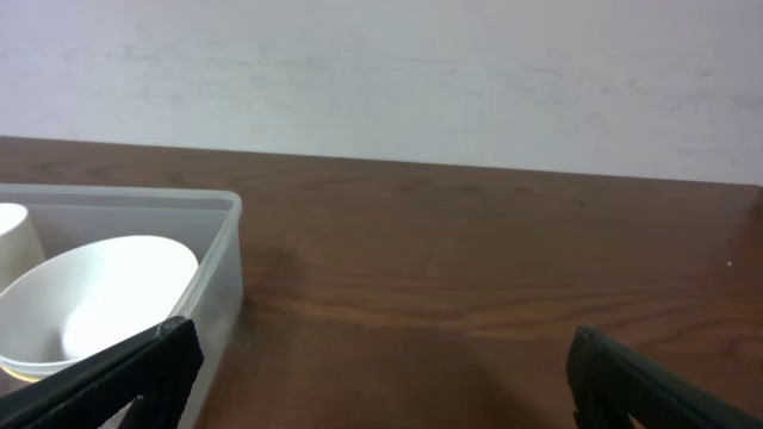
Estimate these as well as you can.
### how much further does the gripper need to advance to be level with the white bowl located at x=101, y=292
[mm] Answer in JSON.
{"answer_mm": 154}

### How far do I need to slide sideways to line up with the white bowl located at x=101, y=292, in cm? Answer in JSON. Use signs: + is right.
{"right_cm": -20.0}

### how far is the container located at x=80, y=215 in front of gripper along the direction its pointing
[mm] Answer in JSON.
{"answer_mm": 202}

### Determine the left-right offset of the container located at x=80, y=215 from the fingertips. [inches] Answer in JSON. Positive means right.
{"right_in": -9.3}

